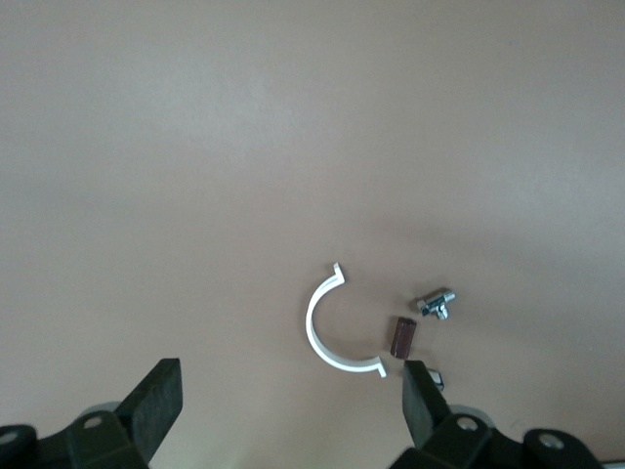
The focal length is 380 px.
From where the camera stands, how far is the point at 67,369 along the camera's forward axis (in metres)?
0.672

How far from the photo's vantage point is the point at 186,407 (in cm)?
67.2

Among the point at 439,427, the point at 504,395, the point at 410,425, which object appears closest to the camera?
the point at 439,427

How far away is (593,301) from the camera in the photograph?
0.589 meters

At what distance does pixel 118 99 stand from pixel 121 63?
5.3 centimetres

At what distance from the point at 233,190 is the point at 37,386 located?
51.9 centimetres

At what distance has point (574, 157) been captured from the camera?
552 mm

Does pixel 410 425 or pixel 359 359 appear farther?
pixel 359 359

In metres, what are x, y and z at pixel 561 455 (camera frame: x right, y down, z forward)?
(0.059, 0.052, 0.091)

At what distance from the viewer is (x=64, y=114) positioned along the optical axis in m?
0.587

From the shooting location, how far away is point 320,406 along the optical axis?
654 millimetres

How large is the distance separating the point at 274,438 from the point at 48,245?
0.512 m

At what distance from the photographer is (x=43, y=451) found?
0.104 metres

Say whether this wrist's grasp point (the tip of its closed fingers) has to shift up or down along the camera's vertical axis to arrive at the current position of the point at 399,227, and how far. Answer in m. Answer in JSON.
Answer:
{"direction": "up", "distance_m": 0.080}

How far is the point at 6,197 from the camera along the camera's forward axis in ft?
2.029

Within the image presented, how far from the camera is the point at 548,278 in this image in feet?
1.927

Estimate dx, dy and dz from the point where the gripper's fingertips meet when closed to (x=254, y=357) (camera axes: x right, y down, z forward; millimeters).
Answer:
(-94, 140, 480)

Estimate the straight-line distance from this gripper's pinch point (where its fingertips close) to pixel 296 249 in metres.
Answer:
0.443

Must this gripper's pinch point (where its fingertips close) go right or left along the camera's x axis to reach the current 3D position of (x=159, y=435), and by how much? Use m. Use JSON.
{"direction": "left", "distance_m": 0.044}

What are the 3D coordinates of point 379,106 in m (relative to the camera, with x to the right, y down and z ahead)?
(0.094, -0.195, 0.556)

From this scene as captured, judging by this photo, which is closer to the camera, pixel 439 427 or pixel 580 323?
pixel 439 427

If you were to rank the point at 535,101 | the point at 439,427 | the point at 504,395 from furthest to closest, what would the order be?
the point at 504,395
the point at 535,101
the point at 439,427

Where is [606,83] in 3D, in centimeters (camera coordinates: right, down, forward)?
(41.2, -21.9, 53.1)

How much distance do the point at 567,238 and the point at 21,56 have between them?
87.9 cm

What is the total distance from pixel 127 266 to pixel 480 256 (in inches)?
22.56

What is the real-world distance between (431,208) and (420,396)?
48.7 centimetres

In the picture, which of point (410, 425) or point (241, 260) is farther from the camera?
point (241, 260)
